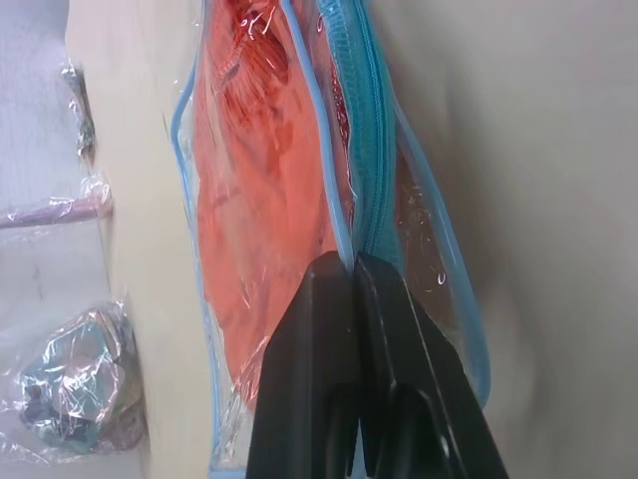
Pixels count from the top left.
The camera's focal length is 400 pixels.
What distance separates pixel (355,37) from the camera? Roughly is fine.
98 mm
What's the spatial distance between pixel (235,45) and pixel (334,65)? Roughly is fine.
71 mm
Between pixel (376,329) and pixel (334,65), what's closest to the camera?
pixel (376,329)
